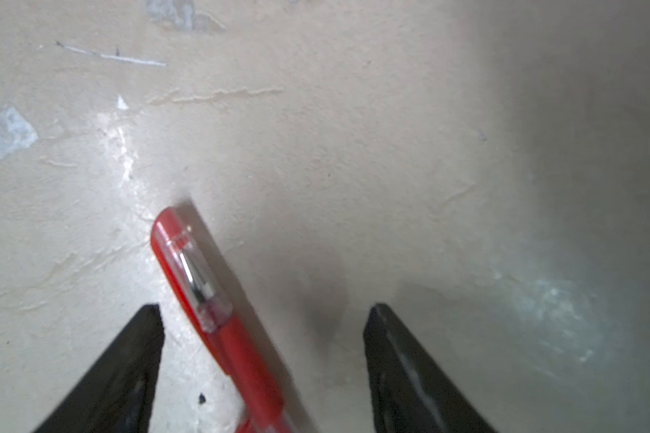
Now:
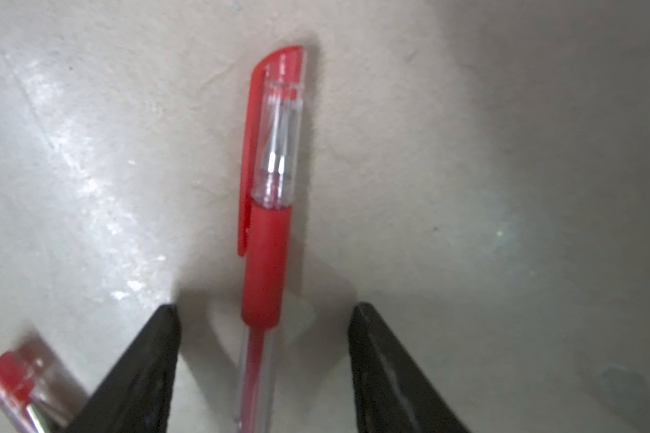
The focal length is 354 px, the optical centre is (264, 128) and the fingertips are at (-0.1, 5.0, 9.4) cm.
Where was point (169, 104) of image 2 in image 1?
[412, 214]
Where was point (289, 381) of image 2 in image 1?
out of view
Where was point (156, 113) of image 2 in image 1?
[399, 221]
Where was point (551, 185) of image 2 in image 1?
out of view
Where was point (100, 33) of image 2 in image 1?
[358, 148]
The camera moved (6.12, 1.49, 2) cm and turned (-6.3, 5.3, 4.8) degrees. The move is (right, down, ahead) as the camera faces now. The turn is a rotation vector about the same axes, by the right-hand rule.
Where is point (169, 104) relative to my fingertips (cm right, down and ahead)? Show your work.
Same point in image 1: (412, 214)
Lens distortion: small
With the camera's turn undone = (412, 214) rotated by (6.3, -5.3, -4.8) degrees = (377, 161)
Shift in x = 377 - 169 = 208 px
Pixels from centre = 377 - 264 = 113 px
Depth = (focal length · move right - pixels from centre · move ahead) / shift = (354 · 6.12 - 113 · 2) / 208 = (2166.48 - 226) / 208 = 1940.48 / 208 = 9.3 cm
Right of the camera = (x - centre x) · depth / focal length = (169 - 264) · 9.3 / 354 = -2.5 cm
Down from the camera = (y - centre y) · depth / focal length = (104 - 128) · 9.3 / 354 = -0.6 cm
Offset = (right, down, depth) - fingertips = (-2.5, -0.6, 9.3) - (-0.1, 5.0, 9.4) = (-2.4, -5.6, -0.1) cm
Between the fingers? no
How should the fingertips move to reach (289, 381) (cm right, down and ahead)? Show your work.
Same point in image 1: out of view, so can't triangulate
Depth by eye ≈ 10.1 cm
Right of the camera ≈ 0.7 cm
Down from the camera ≈ 6.8 cm
Offset = (right, down, depth) - fingertips = (0.7, 6.8, 10.1) - (-0.1, 5.0, 9.4) = (0.8, 1.8, 0.7) cm
Between the fingers? no
